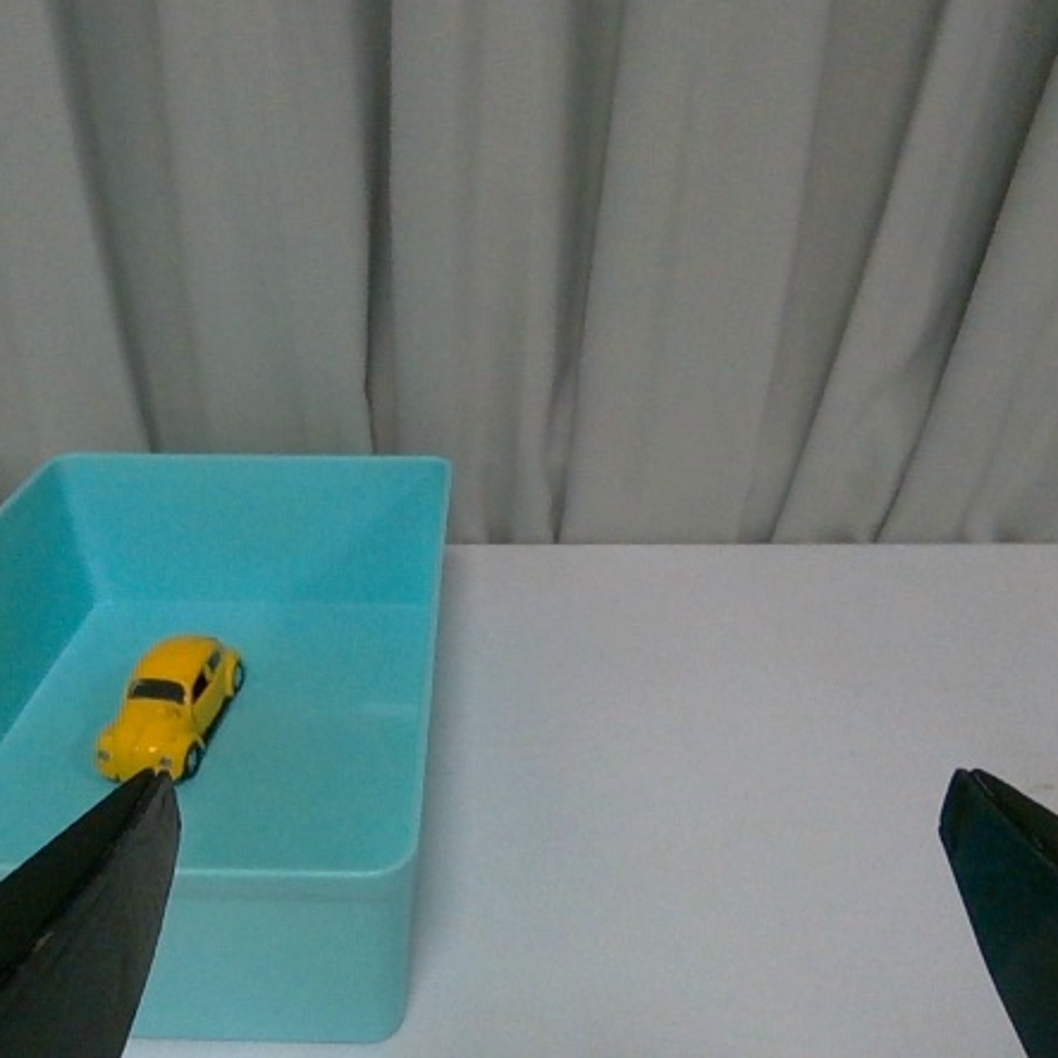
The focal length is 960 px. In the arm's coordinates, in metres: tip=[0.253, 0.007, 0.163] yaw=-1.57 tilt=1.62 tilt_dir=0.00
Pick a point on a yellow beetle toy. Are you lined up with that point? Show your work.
Yellow beetle toy: at (170, 703)
Where the gripper would land if it went straight down: below the picture
Error right in the picture ≈ -0.138 m
Error up in the picture ≈ 0.287 m
Picture right, in the arm's axes = (cos(yaw), sin(yaw)) = (cos(-1.57), sin(-1.57)) = (0.001, -1.000)
Picture up, in the arm's axes = (-sin(yaw), cos(yaw)) = (1.000, 0.001)
Move = error right × picture right + error up × picture up = -0.138 × (0.001, -1.000) + 0.287 × (1.000, 0.001) = (0.287, 0.138) m
Target = tip + move = (0.253, 0.007) + (0.287, 0.138) = (0.540, 0.145) m
Distance to move = √(0.287² + 0.138²) = 0.318 m
Lined up (within 0.02 m)? 0.318 ≥ 0.02, so no
